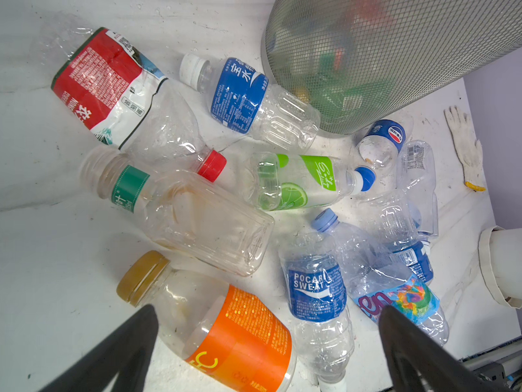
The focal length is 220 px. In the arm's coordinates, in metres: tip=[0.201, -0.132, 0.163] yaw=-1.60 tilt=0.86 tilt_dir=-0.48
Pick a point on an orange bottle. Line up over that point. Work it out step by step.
Orange bottle: pixel (244, 339)
Where the gripper would land: (210, 292)
Gap right in the picture: about 0.027 m
Gap up in the picture: about -0.034 m
Picture right, in the arm's axes = (cos(yaw), sin(yaw)) = (cos(-1.60), sin(-1.60)) = (-0.029, -1.000)
Picture up, in the arm's axes = (-sin(yaw), cos(yaw)) = (1.000, -0.029)
Move = gap right * picture right + gap up * picture up = 0.027 * (-0.029, -1.000) + (-0.034) * (1.000, -0.029) = (-0.035, -0.026) m
New position = tip + move = (0.201, -0.132) + (-0.035, -0.026) = (0.166, -0.158) m
Length of the move = sqrt((-0.035)^2 + (-0.026)^2) = 0.044 m
Lined up to begin with (within 0.02 m)? 0.044 >= 0.02, so no
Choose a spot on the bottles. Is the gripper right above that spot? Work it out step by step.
Bottles: pixel (332, 68)
Where the gripper would land: (210, 292)
Gap right in the picture: about 0.105 m
Gap up in the picture: about 0.213 m
Picture right, in the arm's axes = (cos(yaw), sin(yaw)) = (cos(-1.60), sin(-1.60)) = (-0.029, -1.000)
Picture up, in the arm's axes = (-sin(yaw), cos(yaw)) = (1.000, -0.029)
Move = gap right * picture right + gap up * picture up = 0.105 * (-0.029, -1.000) + 0.213 * (1.000, -0.029) = (0.210, -0.111) m
New position = tip + move = (0.201, -0.132) + (0.210, -0.111) = (0.411, -0.243) m
Length of the move = sqrt(0.210^2 + (-0.111)^2) = 0.238 m
Lined up (within 0.02 m)? 0.238 >= 0.02, so no
